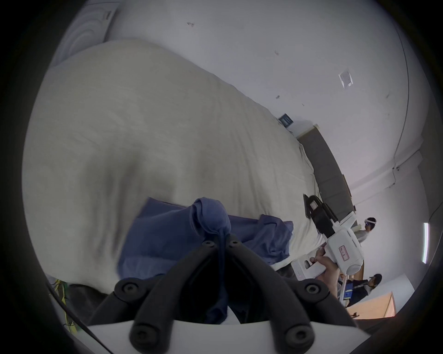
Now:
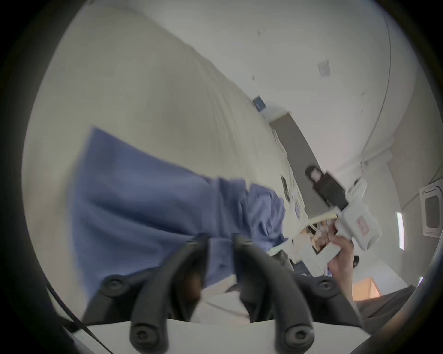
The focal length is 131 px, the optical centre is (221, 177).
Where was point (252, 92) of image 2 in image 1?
[279, 110]
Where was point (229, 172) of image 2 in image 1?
[247, 208]
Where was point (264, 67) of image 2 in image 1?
[286, 84]
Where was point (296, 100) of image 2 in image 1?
[321, 112]
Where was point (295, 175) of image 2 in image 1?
[320, 190]
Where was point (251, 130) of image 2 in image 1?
[274, 157]
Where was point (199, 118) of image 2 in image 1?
[225, 167]
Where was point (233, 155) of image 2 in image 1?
[252, 192]
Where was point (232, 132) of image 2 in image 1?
[253, 169]
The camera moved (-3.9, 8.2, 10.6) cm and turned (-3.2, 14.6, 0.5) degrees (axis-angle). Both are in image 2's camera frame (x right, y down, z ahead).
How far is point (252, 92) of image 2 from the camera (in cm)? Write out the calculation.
Same point in image 1: (279, 110)
Lens distortion: too large to triangulate
Depth by eye: about 110.4 cm
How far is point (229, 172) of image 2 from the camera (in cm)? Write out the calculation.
Same point in image 1: (247, 208)
Lens distortion: small
Without the rotation = (247, 208) rotated by (3.2, -14.6, -0.5) degrees = (213, 200)
Disparity in y = 200 - 172 = 28 px
Pixels from centre = 200 - 177 = 23 px
Depth = (focal length * move down - pixels from centre * move ahead) / disparity = (131 * 8.2 - 23 * 10.6) / 28 = (1074.2 - 243.8) / 28 = 830.4 / 28 = 29.7 cm
